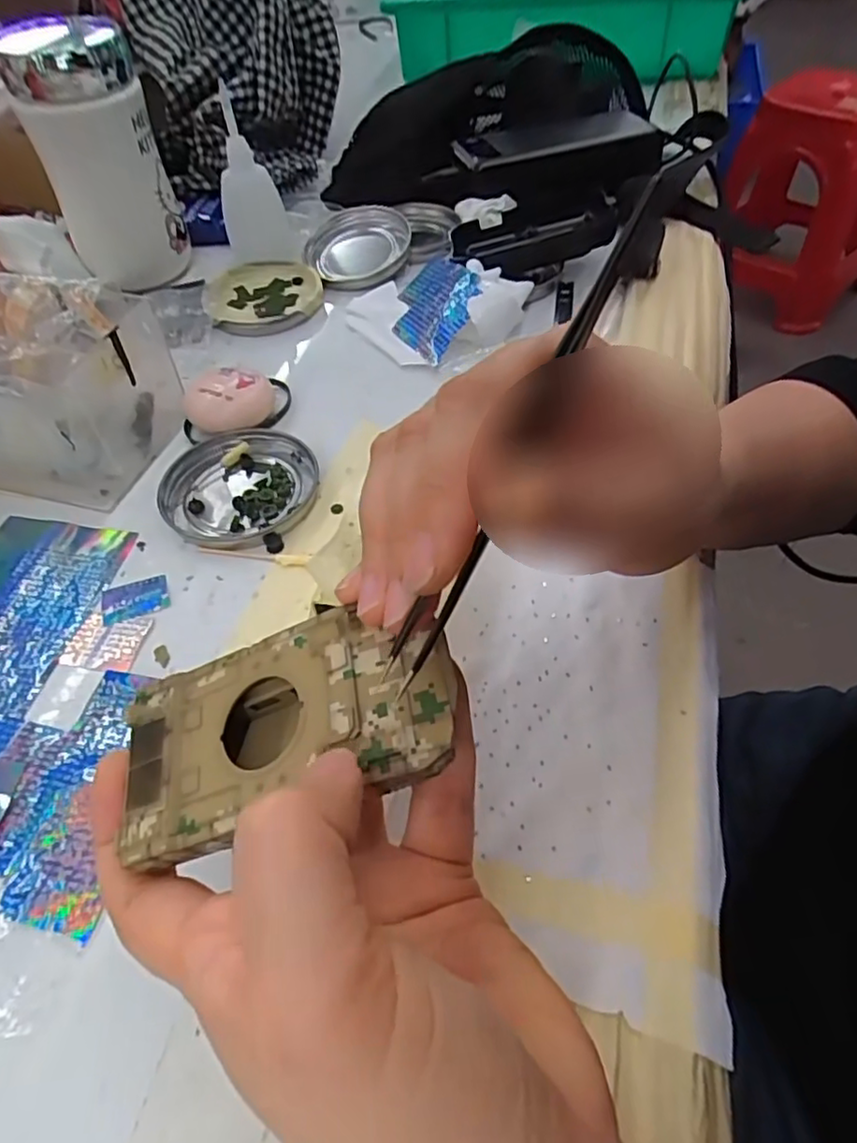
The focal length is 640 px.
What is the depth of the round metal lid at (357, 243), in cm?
47.0
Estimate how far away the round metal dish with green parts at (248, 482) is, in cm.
33.1
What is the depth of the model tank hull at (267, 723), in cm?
17.0
